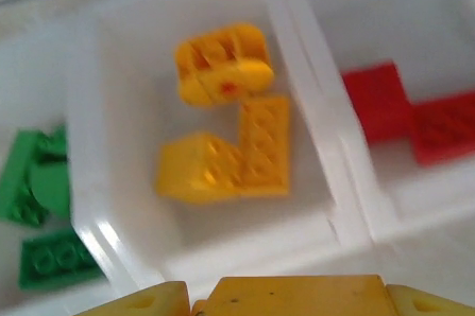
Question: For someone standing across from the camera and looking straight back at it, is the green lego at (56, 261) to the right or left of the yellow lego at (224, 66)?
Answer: right

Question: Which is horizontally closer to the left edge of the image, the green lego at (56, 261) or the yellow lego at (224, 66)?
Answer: the green lego

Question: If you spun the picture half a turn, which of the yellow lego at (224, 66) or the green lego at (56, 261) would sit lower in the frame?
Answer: the yellow lego

